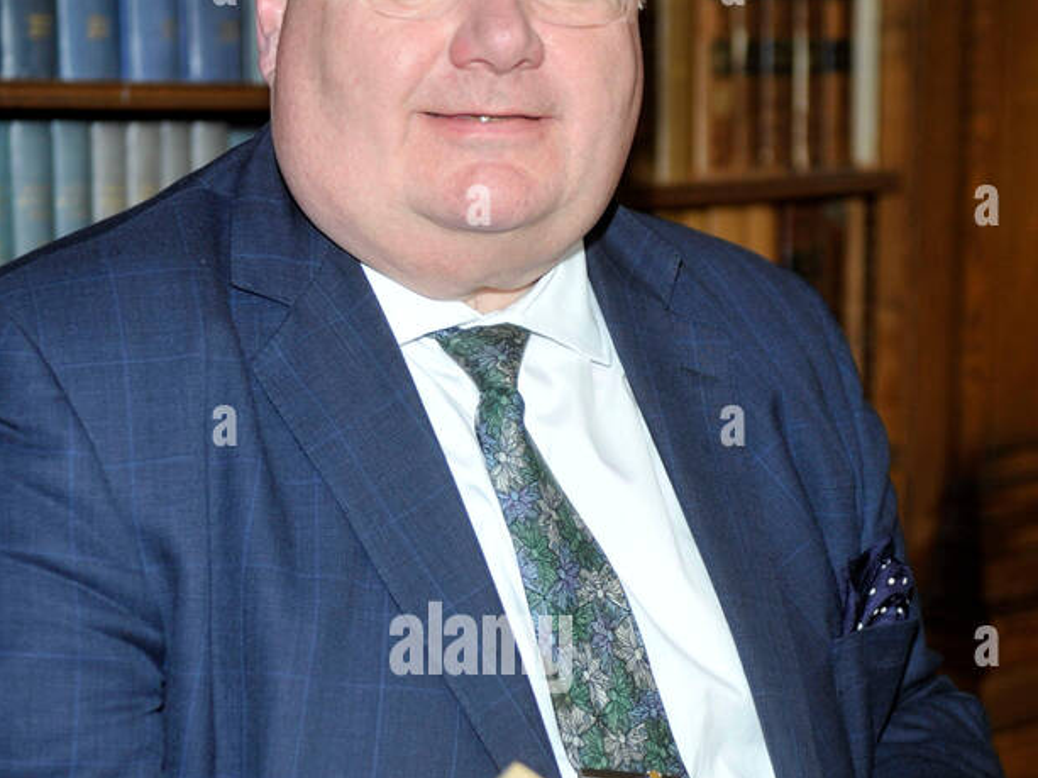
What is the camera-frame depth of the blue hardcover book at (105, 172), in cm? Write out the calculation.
Edges: (105, 121), (109, 217)
Physical size parallel to the image plane ≈ 9.3 cm
Size in pixels = √((109 - 105)² + (217 - 121)²) = 96 px
Focal length ≈ 2290 px
Distance from the camera = focal length × physical size / size in pixels = 2290 × 9.3 / 96 = 221.8 cm
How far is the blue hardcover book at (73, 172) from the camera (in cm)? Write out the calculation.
Edges: (68, 120), (72, 232)
Physical size parallel to the image plane ≈ 10.7 cm
Size in pixels = √((72 - 68)² + (232 - 120)²) = 112 px
Distance from the camera = focal length × physical size / size in pixels = 2290 × 10.7 / 112 = 218.8 cm
